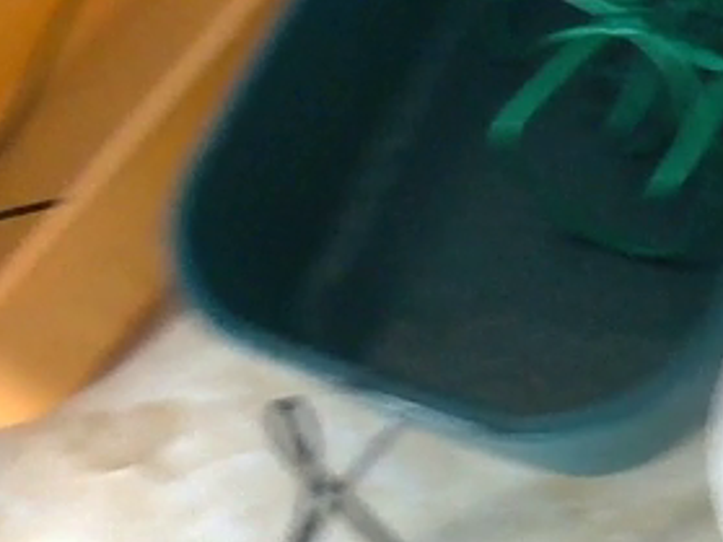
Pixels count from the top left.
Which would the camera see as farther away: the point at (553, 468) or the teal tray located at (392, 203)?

teal tray located at (392, 203)

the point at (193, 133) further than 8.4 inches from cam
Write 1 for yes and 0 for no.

1

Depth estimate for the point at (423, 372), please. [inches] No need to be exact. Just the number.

12

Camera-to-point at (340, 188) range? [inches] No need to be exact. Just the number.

14

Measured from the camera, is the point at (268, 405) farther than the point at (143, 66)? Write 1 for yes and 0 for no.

0

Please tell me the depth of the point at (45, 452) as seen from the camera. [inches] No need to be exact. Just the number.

14

